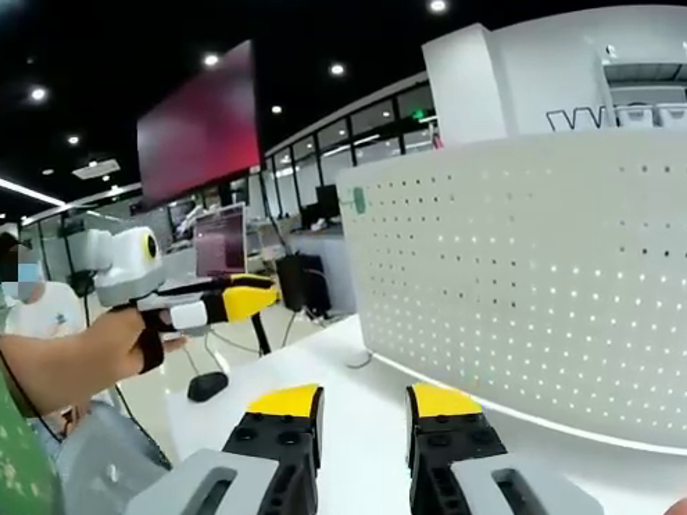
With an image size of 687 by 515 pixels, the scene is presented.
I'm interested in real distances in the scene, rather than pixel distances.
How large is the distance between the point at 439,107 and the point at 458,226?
2677mm

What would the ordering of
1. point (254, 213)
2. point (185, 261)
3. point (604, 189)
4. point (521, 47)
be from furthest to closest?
point (254, 213) > point (185, 261) > point (521, 47) > point (604, 189)

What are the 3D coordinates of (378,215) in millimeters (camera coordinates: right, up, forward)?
(54, 65, 455)

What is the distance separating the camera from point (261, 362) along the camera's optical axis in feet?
2.027

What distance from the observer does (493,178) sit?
0.284 metres

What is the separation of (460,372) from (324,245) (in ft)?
7.576

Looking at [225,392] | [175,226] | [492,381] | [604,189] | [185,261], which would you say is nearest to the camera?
[604,189]

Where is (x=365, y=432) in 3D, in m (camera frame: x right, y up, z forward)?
(0.028, -0.257, 0.375)

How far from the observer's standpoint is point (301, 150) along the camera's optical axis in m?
5.308

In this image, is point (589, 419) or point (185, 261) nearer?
point (589, 419)

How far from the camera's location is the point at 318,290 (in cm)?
276.8

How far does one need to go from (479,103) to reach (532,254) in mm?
2514

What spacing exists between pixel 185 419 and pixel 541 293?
60.1cm

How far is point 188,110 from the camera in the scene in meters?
0.690

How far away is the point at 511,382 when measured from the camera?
1.060ft

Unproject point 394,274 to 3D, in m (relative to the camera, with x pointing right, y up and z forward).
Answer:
(0.081, -0.027, 0.461)

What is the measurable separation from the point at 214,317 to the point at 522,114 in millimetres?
2853

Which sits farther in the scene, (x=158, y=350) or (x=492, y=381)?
(x=492, y=381)

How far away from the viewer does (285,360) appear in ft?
2.037

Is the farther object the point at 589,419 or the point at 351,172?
the point at 351,172

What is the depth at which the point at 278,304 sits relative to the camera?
3.263 meters

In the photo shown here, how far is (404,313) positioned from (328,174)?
4.865m

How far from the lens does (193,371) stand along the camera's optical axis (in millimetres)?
2181
